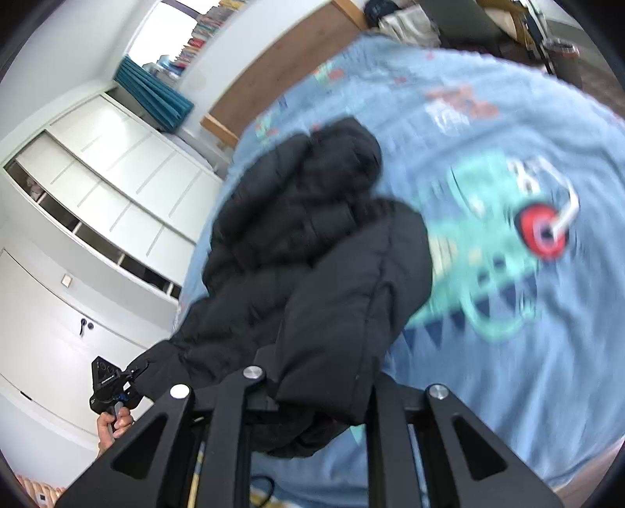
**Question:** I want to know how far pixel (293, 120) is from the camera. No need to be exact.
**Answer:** 118 cm

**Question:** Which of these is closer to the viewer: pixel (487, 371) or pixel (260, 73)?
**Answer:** pixel (487, 371)

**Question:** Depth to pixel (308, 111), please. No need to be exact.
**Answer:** 104 cm

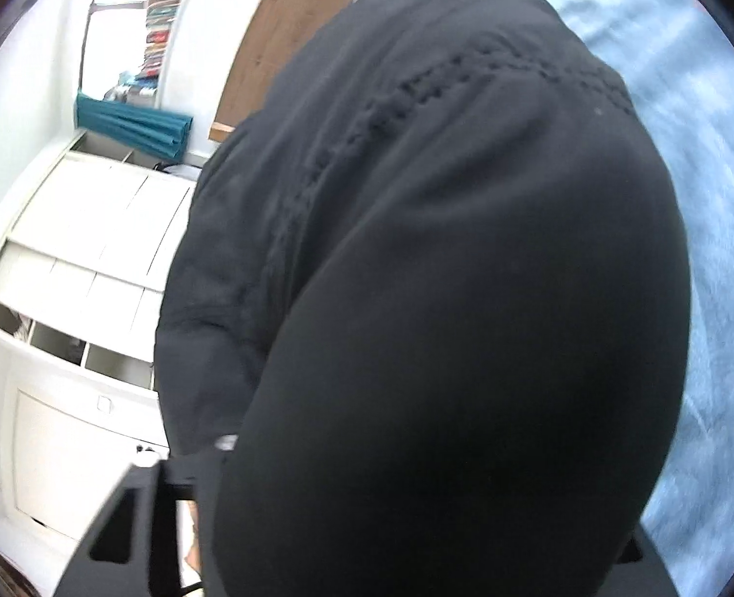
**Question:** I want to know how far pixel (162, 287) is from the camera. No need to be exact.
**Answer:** 119 cm

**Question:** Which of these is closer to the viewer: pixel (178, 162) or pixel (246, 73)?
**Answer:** pixel (246, 73)

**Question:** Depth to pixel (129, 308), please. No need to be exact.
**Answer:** 107 cm

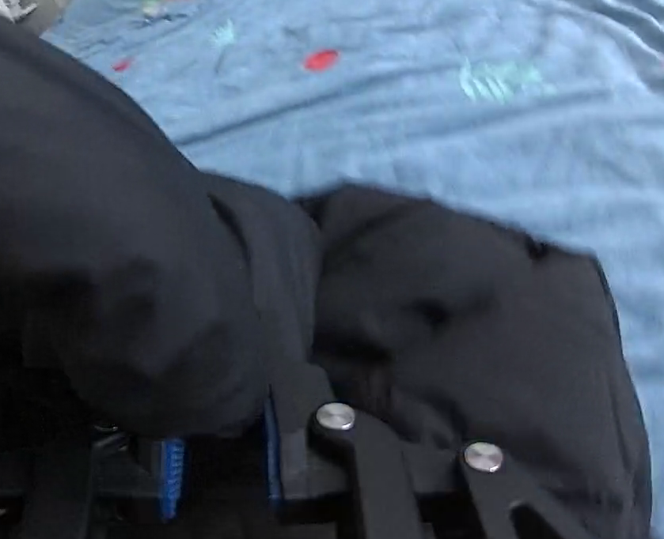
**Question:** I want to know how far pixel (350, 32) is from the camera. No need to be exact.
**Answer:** 51 cm

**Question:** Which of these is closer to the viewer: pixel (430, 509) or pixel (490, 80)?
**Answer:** pixel (430, 509)

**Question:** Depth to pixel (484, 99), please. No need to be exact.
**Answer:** 37 cm

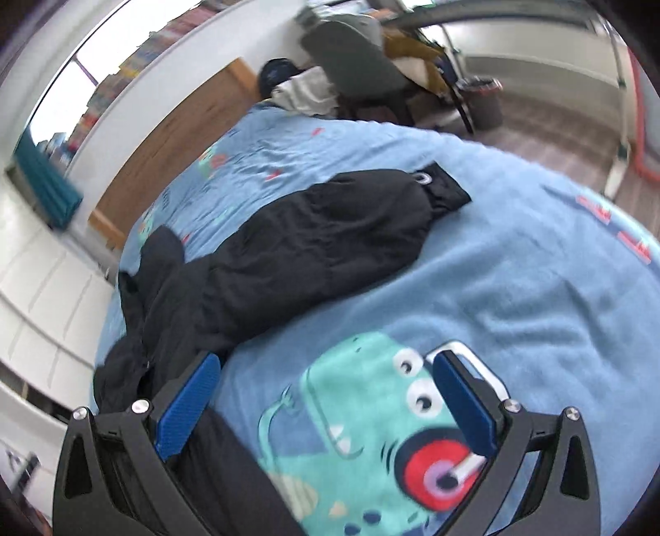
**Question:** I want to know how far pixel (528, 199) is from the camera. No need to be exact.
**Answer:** 20 cm

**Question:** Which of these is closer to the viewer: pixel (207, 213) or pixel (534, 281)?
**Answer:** pixel (534, 281)

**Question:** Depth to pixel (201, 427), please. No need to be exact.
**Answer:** 20 cm

